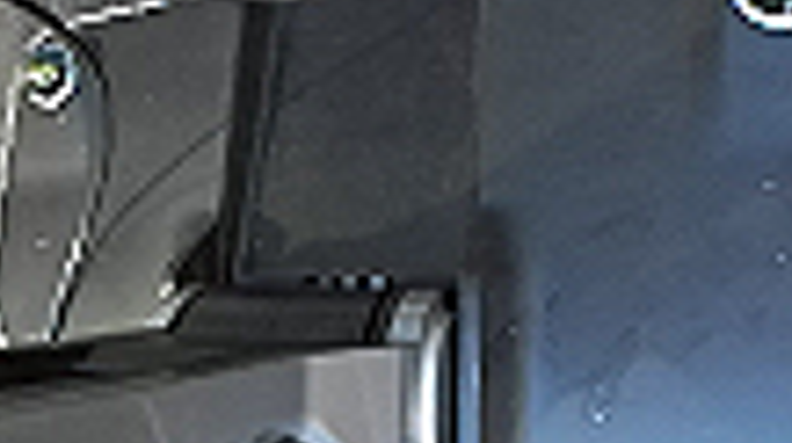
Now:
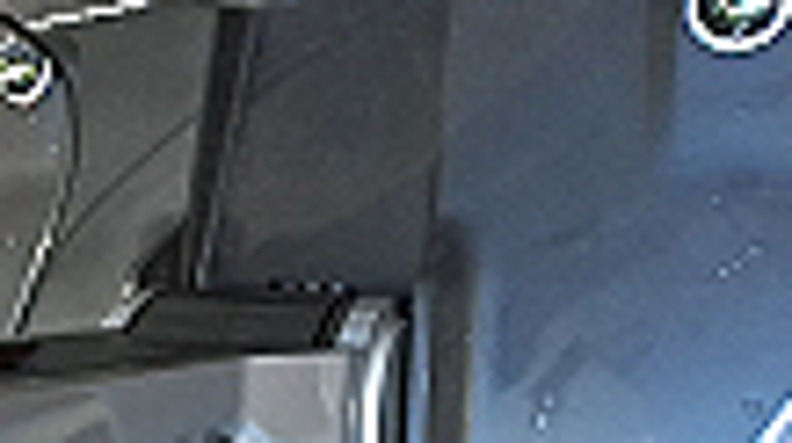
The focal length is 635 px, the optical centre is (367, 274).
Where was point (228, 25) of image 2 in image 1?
[255, 19]
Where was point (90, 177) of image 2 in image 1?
[123, 178]
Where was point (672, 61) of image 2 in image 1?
[719, 41]
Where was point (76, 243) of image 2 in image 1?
[111, 243]
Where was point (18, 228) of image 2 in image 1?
[50, 230]
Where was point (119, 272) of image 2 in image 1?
[156, 271]
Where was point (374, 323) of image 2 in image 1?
[424, 315]
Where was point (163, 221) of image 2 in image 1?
[199, 220]
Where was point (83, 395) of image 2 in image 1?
[169, 399]
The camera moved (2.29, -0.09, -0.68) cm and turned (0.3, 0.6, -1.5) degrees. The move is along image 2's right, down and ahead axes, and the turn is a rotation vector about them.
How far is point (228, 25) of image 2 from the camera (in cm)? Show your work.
In image 1: (255, 19)
Lens distortion: small
With the camera's turn undone = (255, 19) rotated by (-0.3, -0.6, 1.5) degrees = (255, 19)
Shift in x = 255 - 228 = 27 px
Pixels from centre = 255 - 367 = -112 px
Depth = (focal length * move right - pixels from centre * move ahead) / shift = (635 * 2.29 - (-112) * (-0.68)) / 27 = (1454.15 - 76.16) / 27 = 1377.99 / 27 = 51.0 cm
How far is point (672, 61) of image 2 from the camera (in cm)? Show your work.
In image 1: (719, 41)
Lens distortion: small
With the camera's turn undone = (719, 41) rotated by (-0.3, -0.6, 1.5) degrees = (716, 55)
Shift in x = 716 - 672 = 44 px
Pixels from centre = 716 - 367 = 349 px
Depth = (focal length * move right - pixels from centre * move ahead) / shift = (635 * 2.29 - 349 * (-0.68)) / 44 = (1454.15 - (-237.32)) / 44 = 1691.47 / 44 = 38.4 cm
